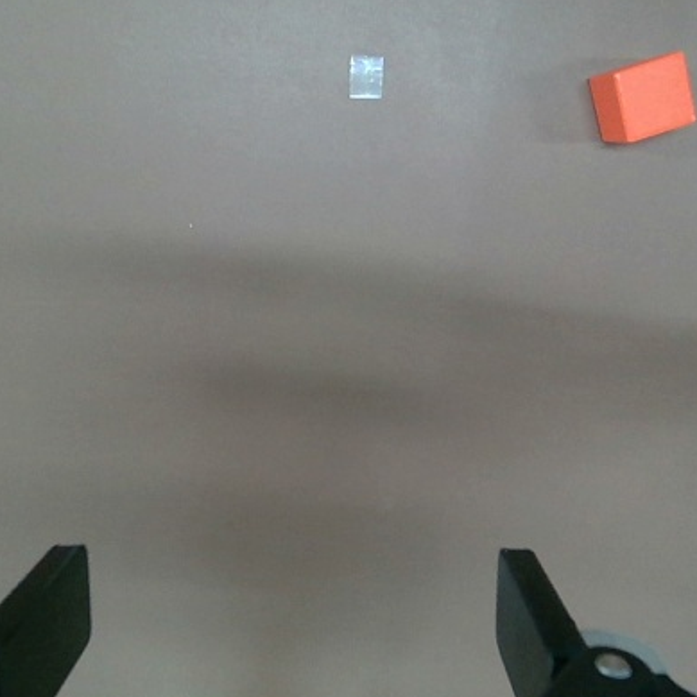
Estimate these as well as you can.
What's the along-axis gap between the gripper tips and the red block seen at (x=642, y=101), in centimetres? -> 32.7 cm
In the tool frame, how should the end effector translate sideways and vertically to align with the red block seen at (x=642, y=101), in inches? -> 8.6 in right and 6.8 in up
